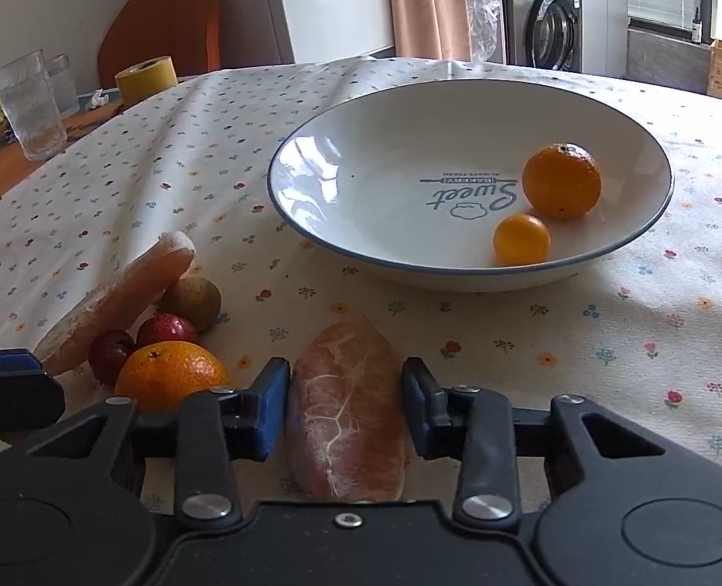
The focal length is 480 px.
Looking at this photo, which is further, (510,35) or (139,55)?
(510,35)

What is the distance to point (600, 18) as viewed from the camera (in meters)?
1.77

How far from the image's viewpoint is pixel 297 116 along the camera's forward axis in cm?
39.2

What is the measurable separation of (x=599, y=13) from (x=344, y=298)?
230.6 cm

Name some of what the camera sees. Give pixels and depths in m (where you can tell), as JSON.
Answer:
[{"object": "white bowl", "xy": [307, 215]}, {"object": "smaller citrus", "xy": [521, 239], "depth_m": 0.187}, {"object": "desk", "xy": [719, 331], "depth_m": 0.158}, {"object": "peeled pomelo segment", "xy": [347, 407], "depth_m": 0.118}]

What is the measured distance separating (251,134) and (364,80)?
12.4 centimetres

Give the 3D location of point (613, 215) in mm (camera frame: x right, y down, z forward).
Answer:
(118, -34, 199)

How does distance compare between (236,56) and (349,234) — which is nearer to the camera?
(349,234)

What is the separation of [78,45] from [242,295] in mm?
1307

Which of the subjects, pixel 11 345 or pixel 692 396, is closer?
pixel 692 396

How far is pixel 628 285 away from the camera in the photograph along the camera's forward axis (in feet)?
0.62

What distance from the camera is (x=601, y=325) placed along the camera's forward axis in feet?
0.58

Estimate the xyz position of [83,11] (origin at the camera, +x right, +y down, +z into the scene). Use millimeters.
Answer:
(-783, -777, 1004)

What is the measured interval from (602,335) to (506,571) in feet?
0.49

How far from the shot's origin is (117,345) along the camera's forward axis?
177 millimetres

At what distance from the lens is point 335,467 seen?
0.357 ft

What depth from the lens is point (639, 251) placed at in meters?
0.20

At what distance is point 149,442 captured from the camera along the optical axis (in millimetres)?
86
